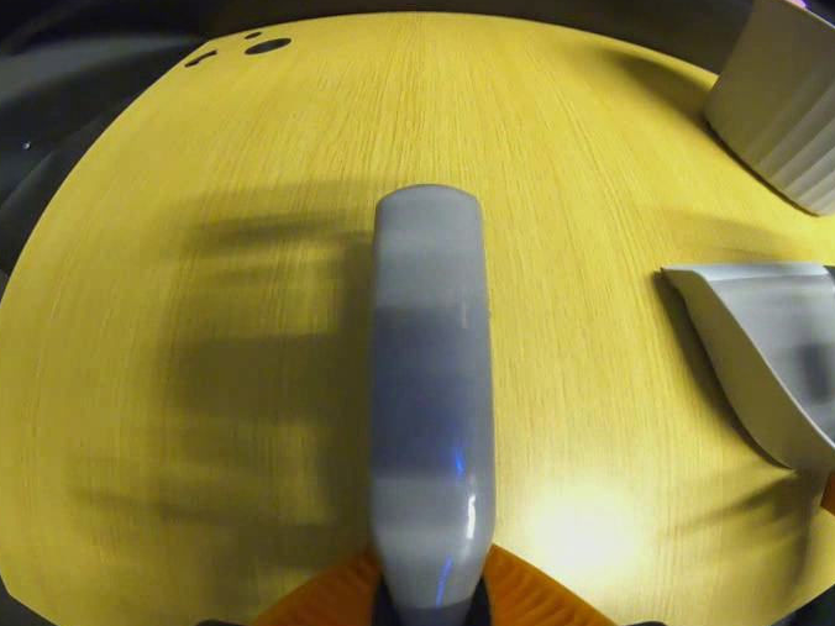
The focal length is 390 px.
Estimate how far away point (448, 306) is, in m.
0.110
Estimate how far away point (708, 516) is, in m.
0.159
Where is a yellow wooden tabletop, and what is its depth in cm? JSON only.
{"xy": [237, 285], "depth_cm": 16.5}
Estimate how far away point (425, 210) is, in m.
0.118
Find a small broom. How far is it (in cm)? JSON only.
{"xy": [430, 395], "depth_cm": 10.4}
